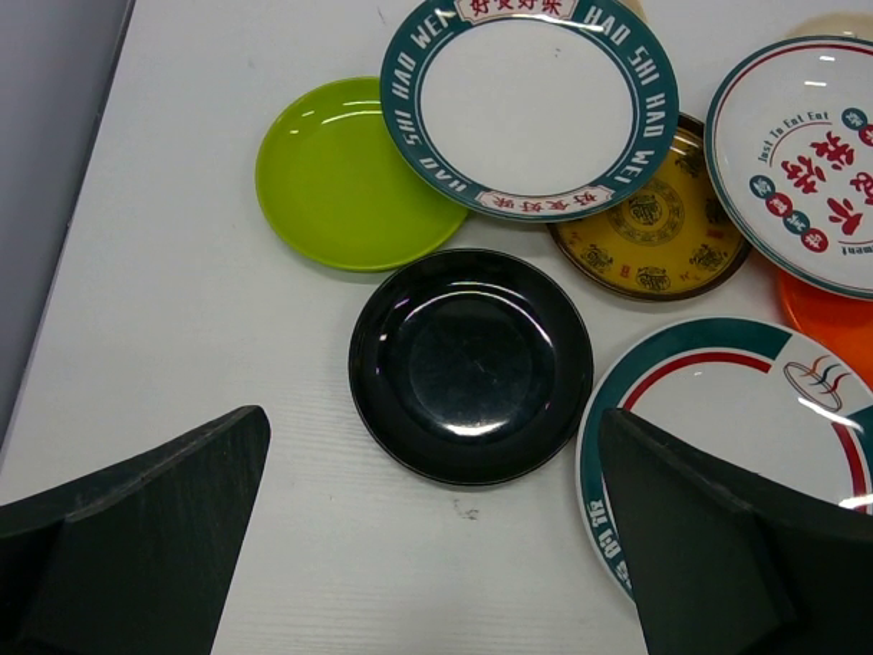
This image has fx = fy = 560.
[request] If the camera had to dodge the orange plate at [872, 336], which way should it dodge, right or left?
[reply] left
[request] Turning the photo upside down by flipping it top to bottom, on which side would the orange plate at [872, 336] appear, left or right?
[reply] right
